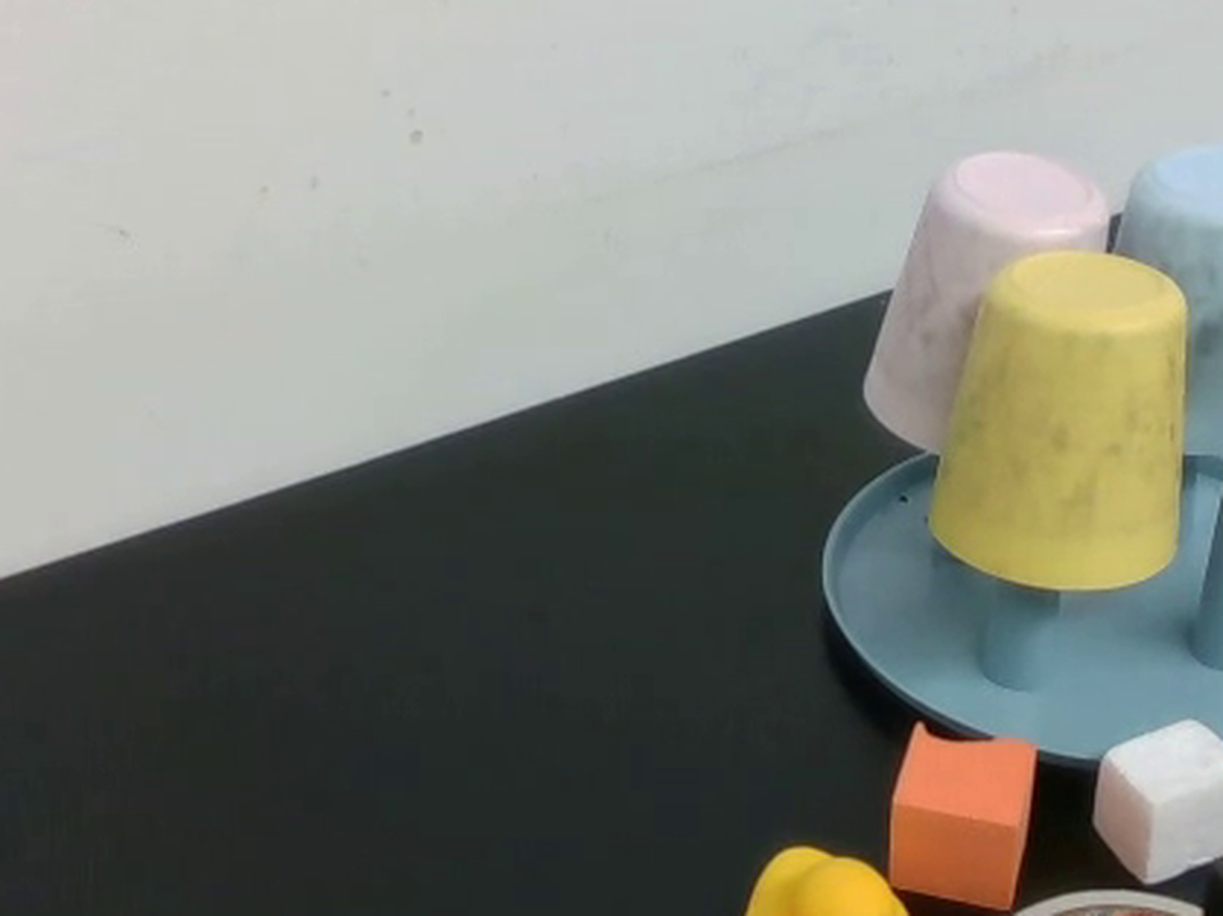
**Question:** The yellow cup at (1058,465) width? Report lengths in cm.
**Answer:** It measures about 6.8 cm.

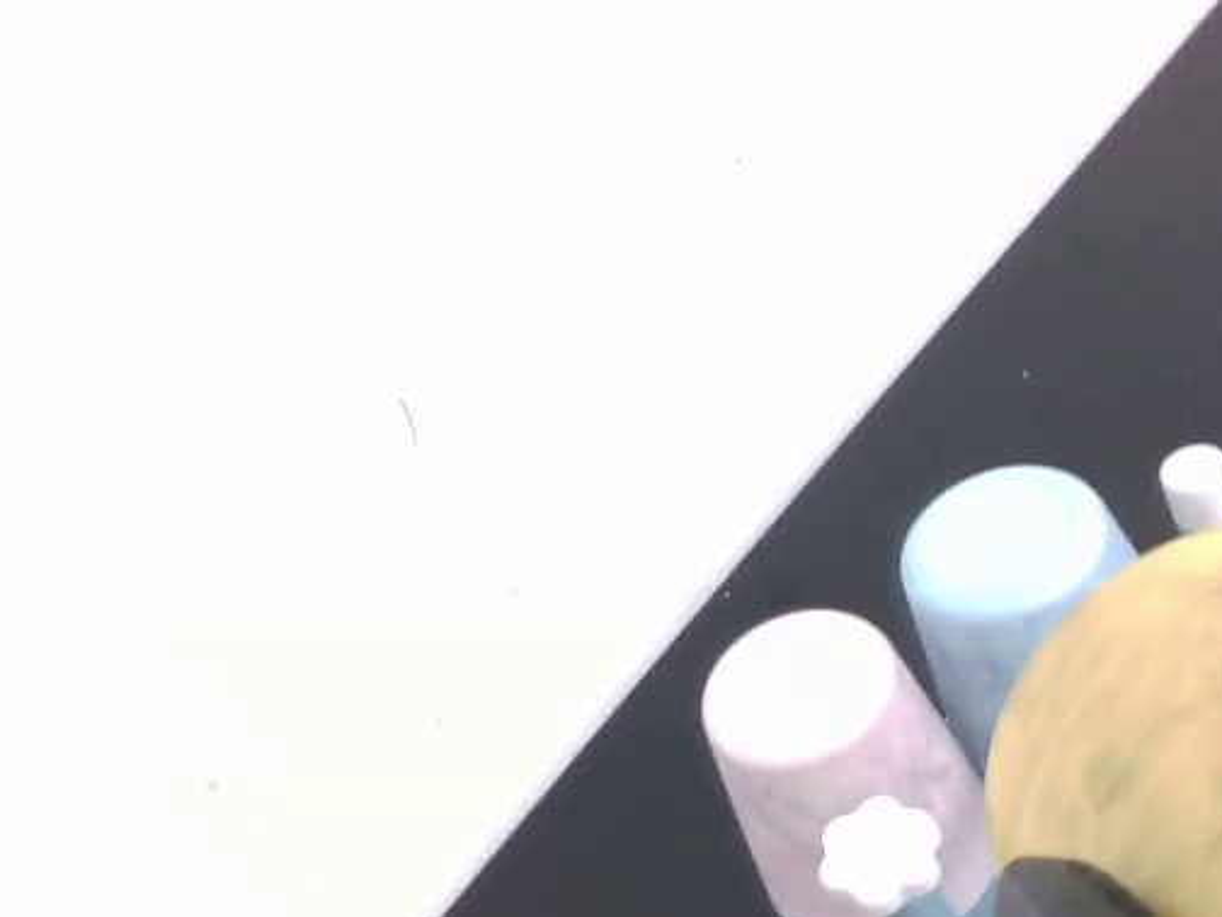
**Question:** The white flower knob at (883,847) width? Report lengths in cm.
**Answer:** It measures about 2.9 cm.

